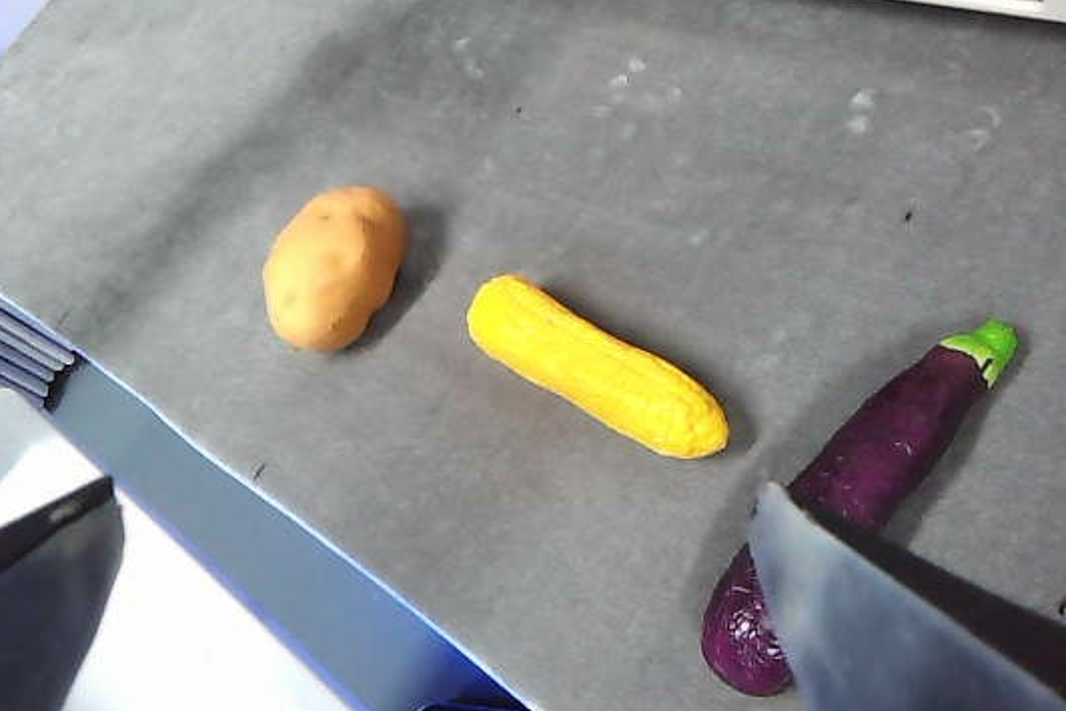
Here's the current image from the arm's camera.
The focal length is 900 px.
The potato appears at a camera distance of 44 centimeters.
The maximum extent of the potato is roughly 9 centimeters.
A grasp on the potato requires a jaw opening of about 6 centimeters.
